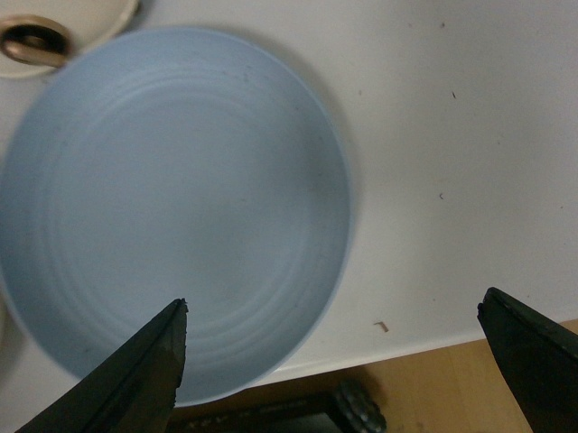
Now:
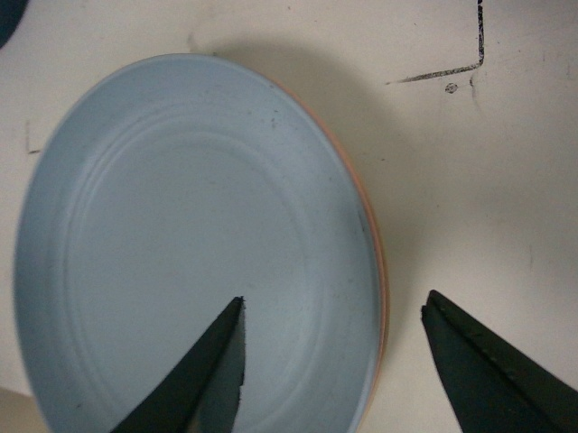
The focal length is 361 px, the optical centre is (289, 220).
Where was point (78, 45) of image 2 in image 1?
out of view
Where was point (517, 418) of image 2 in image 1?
on the gripper
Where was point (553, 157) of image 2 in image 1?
[86, 185]
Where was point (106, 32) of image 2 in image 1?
out of view
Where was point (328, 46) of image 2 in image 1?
out of view
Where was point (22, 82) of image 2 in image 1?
out of view
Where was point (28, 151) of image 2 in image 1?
out of view
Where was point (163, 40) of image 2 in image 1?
out of view
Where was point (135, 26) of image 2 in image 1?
out of view
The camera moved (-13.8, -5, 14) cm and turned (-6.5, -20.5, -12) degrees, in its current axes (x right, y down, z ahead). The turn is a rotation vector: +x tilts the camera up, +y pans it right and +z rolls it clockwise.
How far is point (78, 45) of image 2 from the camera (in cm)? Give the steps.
Same point in image 1: out of view, so can't triangulate
Depth by eye ≈ 27.8 cm
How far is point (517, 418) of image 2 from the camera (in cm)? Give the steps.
Same point in image 1: it moves with the camera, so can't triangulate
Depth by eye ≈ 6.6 cm
